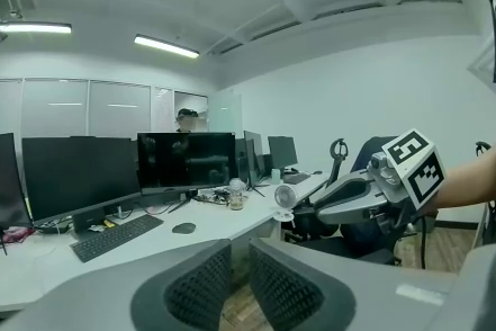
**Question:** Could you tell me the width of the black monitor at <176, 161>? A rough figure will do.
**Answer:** Approximately 352 mm.

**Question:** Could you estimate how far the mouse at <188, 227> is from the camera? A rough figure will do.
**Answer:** Its depth is about 719 mm.

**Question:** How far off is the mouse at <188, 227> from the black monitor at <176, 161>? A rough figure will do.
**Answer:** Straight line: 423 mm.

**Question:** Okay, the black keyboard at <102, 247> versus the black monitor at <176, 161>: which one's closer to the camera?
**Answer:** The black keyboard is in front.

